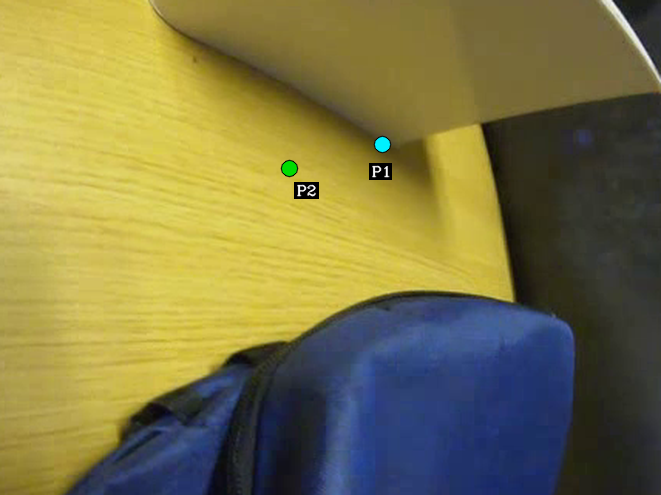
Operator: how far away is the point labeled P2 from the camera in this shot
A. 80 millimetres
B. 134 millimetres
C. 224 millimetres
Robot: C. 224 millimetres
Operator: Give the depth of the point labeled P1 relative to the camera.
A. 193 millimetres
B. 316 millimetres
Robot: B. 316 millimetres
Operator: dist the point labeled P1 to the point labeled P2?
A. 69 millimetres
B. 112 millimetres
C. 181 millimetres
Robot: B. 112 millimetres
